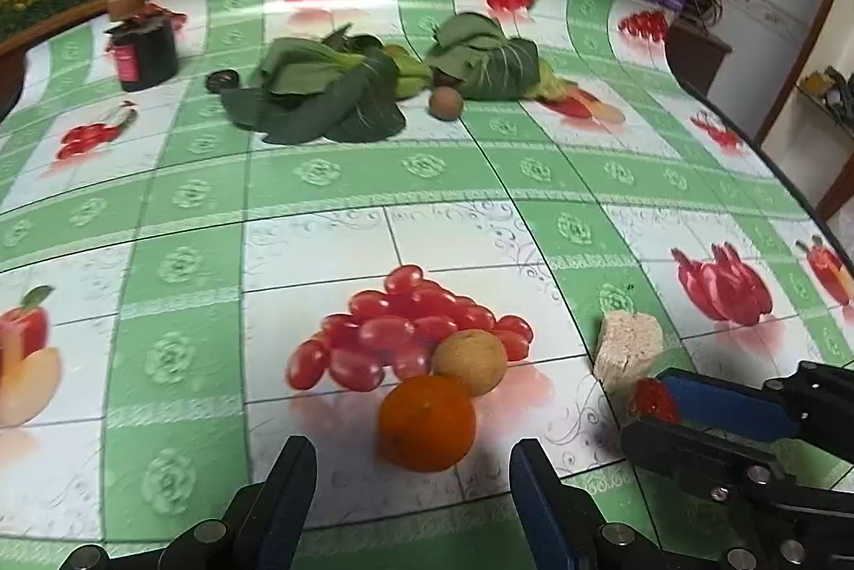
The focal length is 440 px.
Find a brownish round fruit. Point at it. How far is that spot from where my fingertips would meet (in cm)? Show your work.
Where the fingertips would meet: pixel (410, 459), depth ≈ 13.1 cm
Brownish round fruit: pixel (474, 358), depth ≈ 14.3 cm
Forward = object depth − fingertip depth = 14.3 − 13.1 = 1.2 cm
Right of the fingertips ≈ 2.1 cm
Down from the fingertips ≈ -3.0 cm
Distance = √(forward² + right² + down²) = √(1.2² + 2.1² + (-3.0)²) = 3.9 cm
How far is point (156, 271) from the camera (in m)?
0.17
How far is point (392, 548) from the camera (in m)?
0.13
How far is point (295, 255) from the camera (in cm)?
18.5
